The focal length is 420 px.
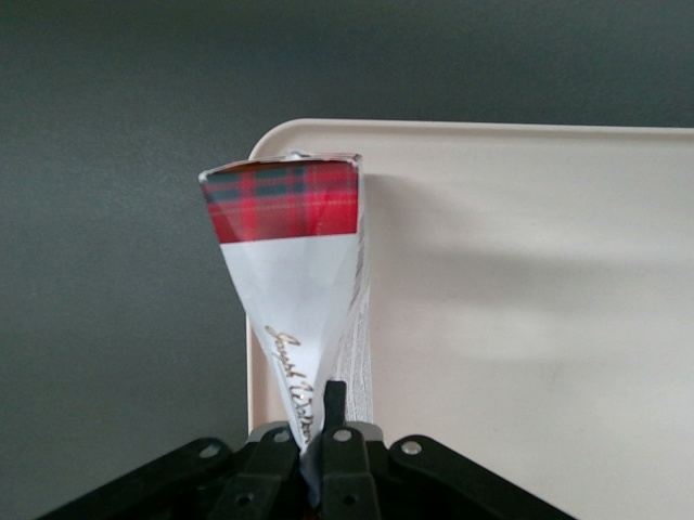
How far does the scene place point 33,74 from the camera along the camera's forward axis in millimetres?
232

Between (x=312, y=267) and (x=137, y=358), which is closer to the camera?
(x=312, y=267)

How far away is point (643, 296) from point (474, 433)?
13.0 centimetres

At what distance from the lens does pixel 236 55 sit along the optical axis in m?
0.230

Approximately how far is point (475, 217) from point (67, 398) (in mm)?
270

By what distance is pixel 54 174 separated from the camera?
239 mm

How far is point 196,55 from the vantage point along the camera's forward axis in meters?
0.230

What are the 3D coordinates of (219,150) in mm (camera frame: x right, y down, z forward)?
(-74, -65, 237)

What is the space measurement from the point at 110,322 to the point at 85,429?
2.84 inches

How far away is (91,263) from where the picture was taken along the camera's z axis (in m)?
0.246

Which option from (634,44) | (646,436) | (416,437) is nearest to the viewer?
(416,437)

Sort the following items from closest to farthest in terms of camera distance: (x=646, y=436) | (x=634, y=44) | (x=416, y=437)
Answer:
(x=416, y=437) < (x=634, y=44) < (x=646, y=436)

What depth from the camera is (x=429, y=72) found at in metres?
0.231

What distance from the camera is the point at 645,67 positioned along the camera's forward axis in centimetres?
23.1

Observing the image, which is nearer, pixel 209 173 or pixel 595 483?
pixel 209 173

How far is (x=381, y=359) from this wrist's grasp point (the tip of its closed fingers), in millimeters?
94

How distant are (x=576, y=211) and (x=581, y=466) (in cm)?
16.0

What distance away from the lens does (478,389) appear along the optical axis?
0.256 meters

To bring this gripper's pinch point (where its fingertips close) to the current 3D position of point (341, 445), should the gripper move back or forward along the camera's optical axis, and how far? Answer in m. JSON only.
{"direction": "back", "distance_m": 0.052}

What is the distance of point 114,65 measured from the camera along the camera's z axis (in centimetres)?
23.1

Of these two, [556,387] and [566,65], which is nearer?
[566,65]

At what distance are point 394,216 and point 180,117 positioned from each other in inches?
5.21

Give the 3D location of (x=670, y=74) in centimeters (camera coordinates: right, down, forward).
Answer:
(17.7, -10.6, 23.1)

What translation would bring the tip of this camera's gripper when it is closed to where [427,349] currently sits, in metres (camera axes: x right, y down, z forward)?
(0.059, -0.002, 0.089)

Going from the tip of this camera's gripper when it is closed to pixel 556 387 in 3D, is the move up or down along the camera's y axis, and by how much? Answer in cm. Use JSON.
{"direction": "down", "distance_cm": 2.2}

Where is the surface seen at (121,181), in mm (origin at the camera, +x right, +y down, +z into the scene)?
(-131, -48, 240)

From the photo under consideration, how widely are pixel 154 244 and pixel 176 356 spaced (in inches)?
2.72
